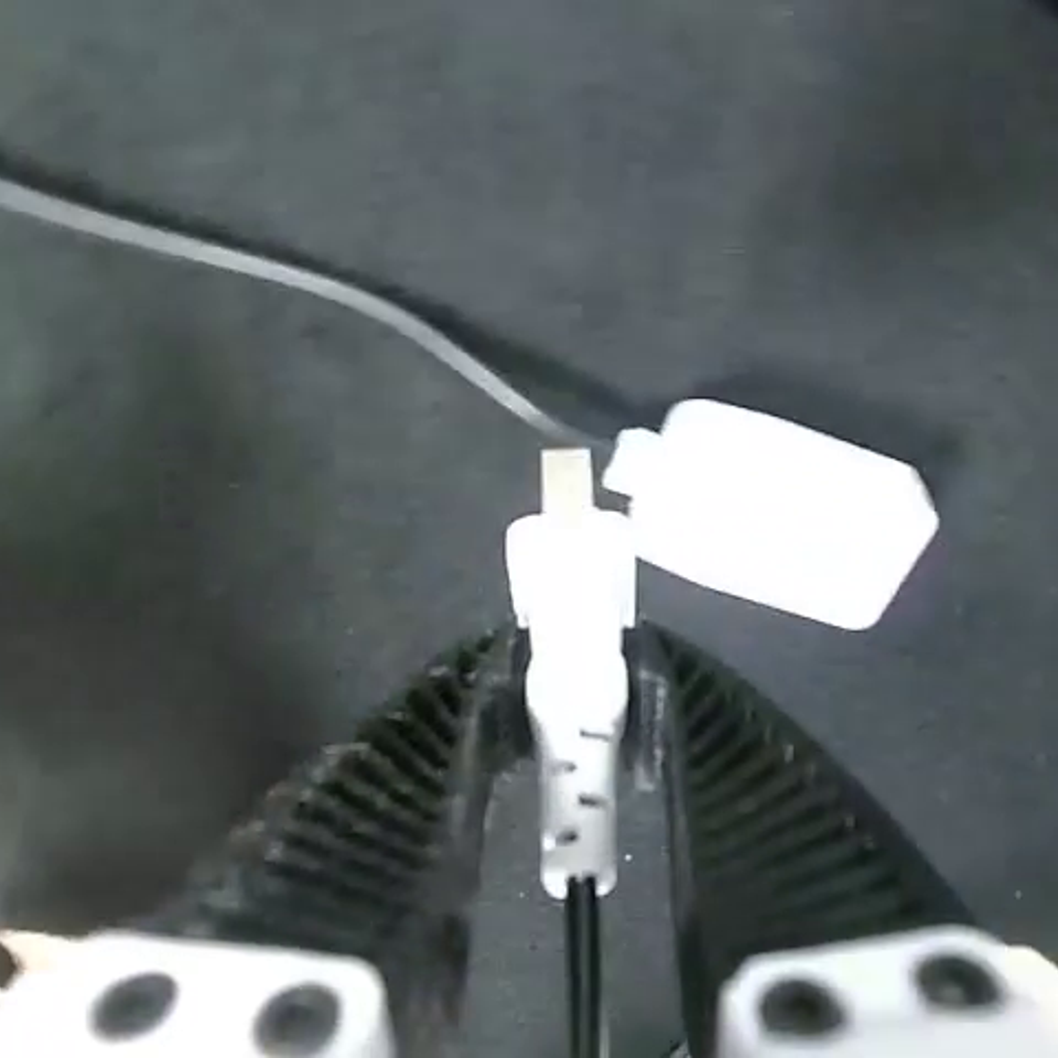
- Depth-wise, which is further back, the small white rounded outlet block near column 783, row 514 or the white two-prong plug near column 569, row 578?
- The small white rounded outlet block
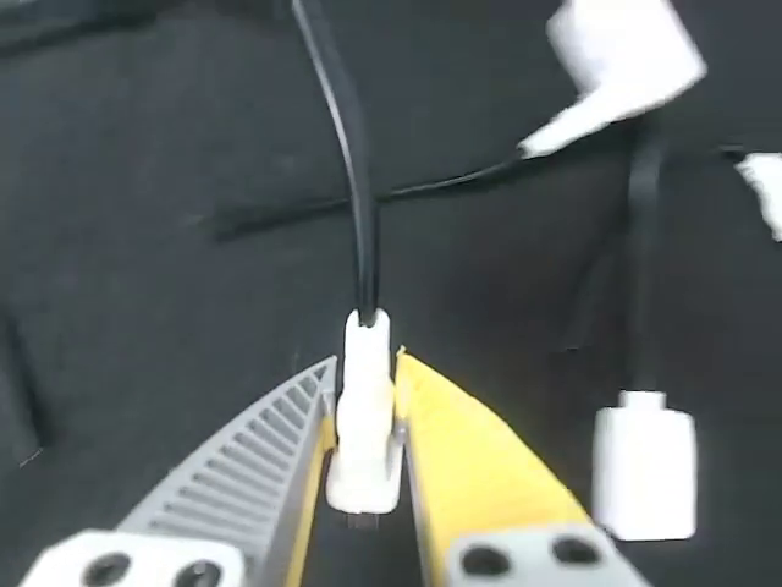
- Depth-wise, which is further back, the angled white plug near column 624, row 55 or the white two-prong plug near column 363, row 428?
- The angled white plug
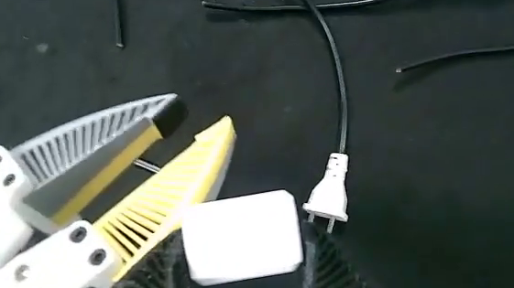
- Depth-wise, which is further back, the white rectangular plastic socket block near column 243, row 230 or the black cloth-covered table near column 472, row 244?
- The black cloth-covered table
